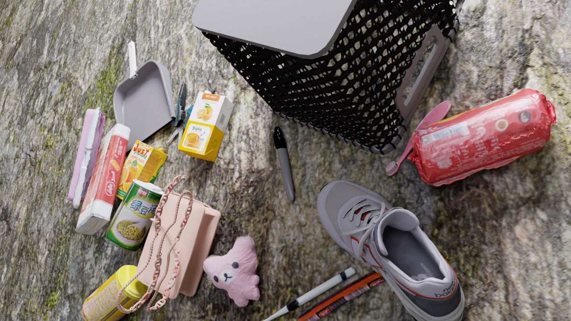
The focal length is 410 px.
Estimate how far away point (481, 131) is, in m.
0.464
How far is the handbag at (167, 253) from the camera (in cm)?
63.7
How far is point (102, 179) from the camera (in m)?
0.777
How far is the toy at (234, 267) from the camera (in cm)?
62.3
